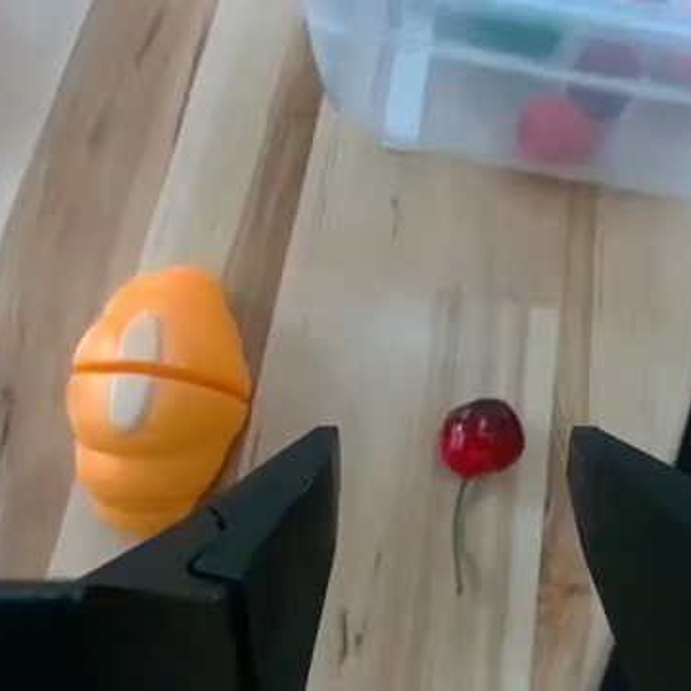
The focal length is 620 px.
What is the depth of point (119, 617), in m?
0.036
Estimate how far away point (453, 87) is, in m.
0.164
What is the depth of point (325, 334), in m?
0.189
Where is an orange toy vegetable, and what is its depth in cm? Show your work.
Position in the image: (160, 384)
Edge pixels: (70, 415), (250, 387)
Size in the image = √((250 − 70)² + (415 − 387)²) = 182 px
Actual size ≈ 4.4 cm
Distance = focal length × actual size ÷ size in the image = 620 × 4.4 ÷ 182 = 15.0 cm
